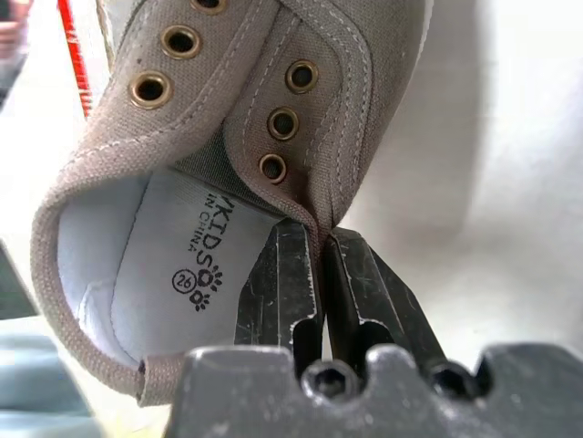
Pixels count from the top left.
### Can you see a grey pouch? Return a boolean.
False

